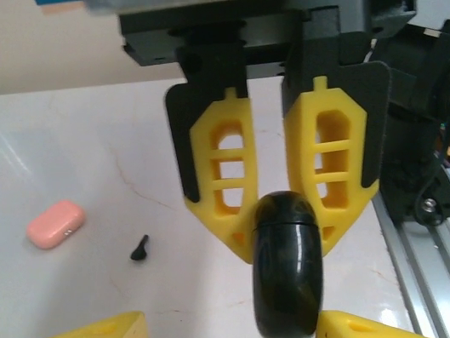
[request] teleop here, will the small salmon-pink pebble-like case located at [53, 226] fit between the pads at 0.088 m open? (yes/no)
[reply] yes
